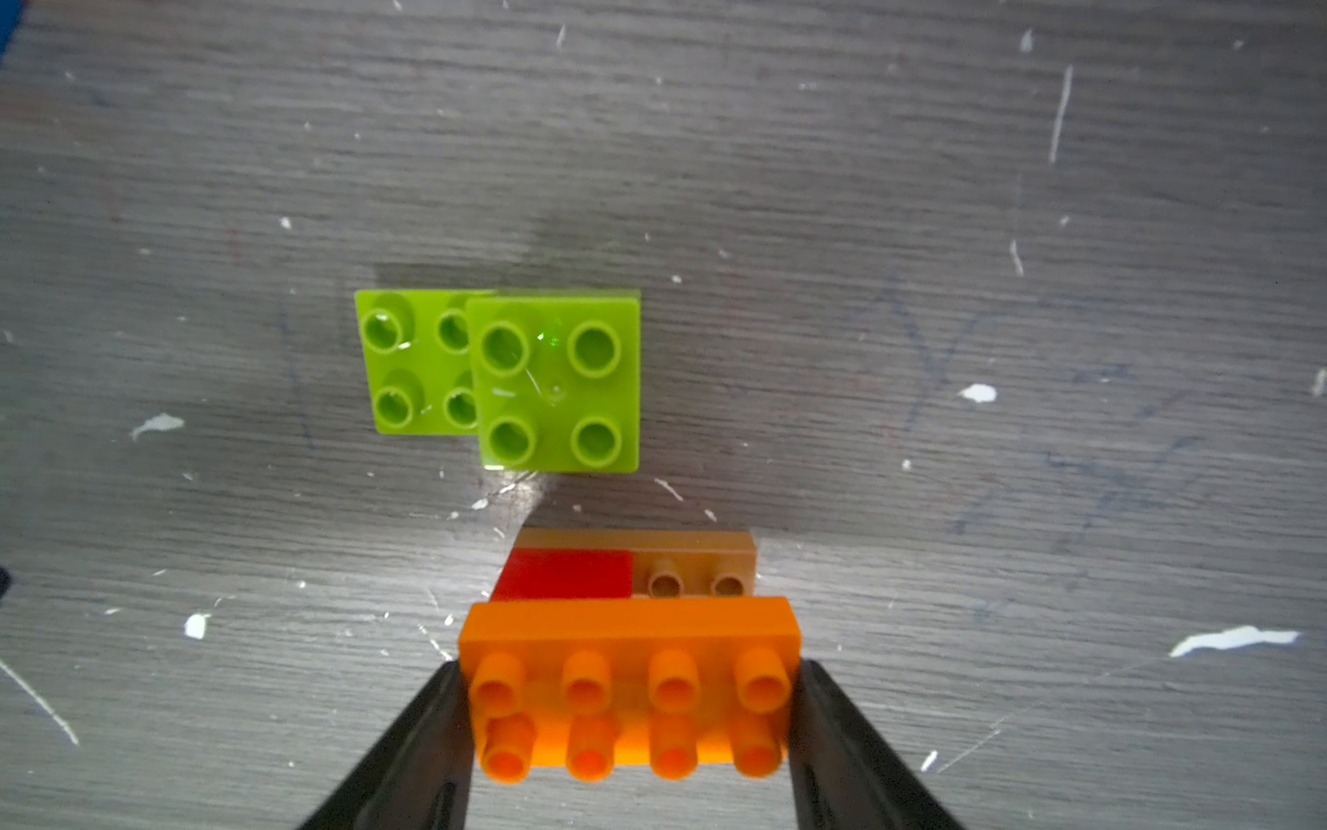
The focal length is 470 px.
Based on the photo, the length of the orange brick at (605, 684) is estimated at 5.5 cm.
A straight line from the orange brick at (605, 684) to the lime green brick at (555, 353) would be 5.4 cm long.
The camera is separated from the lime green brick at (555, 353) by 8.1 cm.
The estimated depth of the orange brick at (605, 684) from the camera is 7.9 cm.
